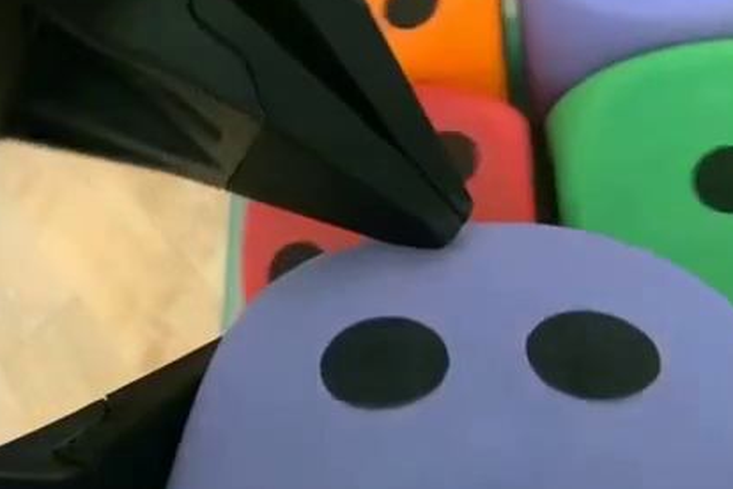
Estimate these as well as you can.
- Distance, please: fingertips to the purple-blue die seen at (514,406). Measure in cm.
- about 4.2 centimetres
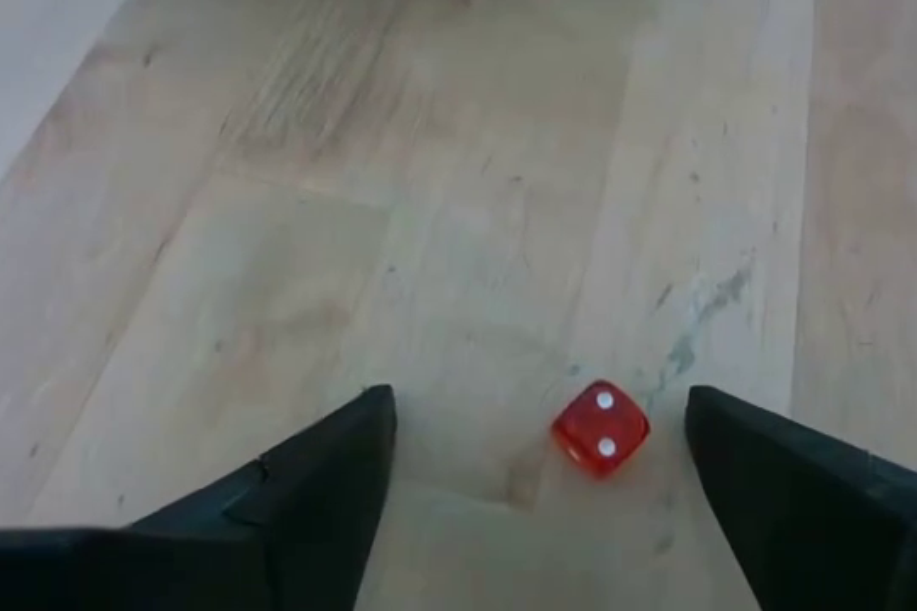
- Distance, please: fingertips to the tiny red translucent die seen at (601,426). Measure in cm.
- about 1.7 centimetres
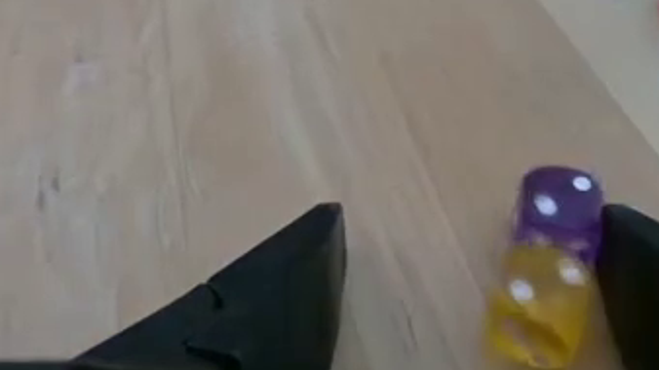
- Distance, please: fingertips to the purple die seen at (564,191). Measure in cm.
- about 1.8 centimetres
